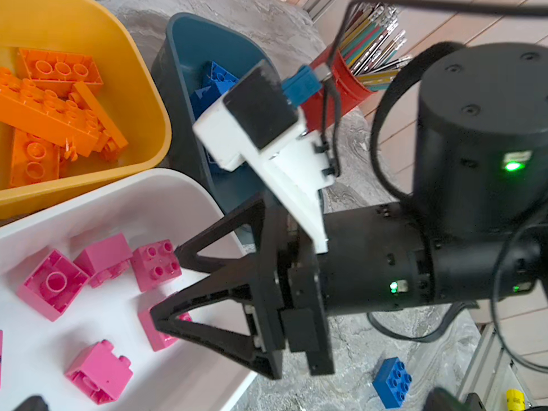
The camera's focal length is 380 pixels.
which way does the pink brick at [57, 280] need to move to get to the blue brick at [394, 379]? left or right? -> Right.
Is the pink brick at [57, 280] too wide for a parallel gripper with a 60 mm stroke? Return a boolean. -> False
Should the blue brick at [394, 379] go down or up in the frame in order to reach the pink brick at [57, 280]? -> Up.
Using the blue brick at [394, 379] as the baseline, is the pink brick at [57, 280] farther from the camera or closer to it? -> Closer.
